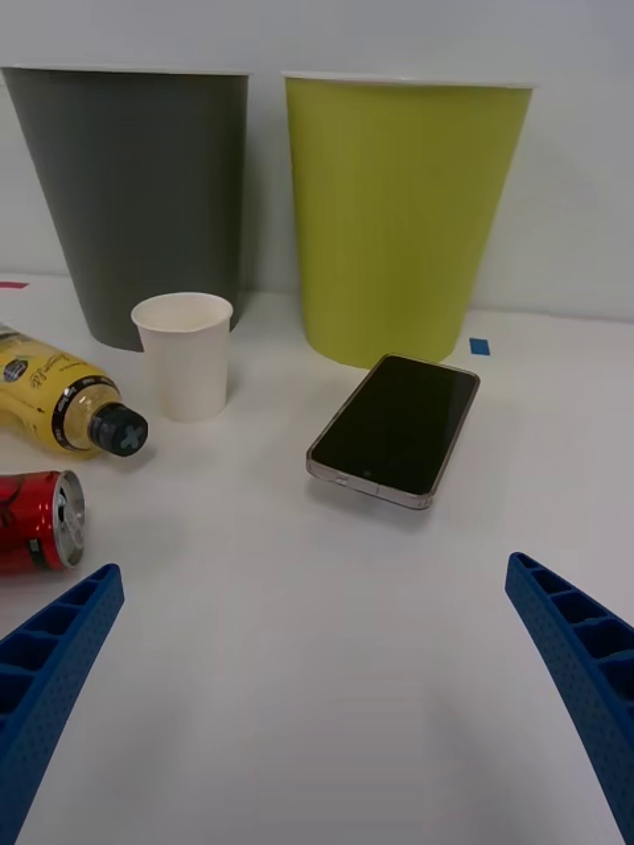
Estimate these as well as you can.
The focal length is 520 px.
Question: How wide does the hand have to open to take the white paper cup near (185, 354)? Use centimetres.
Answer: 6

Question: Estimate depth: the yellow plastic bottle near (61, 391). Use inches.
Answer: 13

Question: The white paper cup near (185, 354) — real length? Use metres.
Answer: 0.10

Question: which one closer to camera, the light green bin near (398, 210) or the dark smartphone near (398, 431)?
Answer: dark smartphone

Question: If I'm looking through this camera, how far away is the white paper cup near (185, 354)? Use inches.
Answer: 14

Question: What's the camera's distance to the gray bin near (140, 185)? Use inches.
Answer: 16

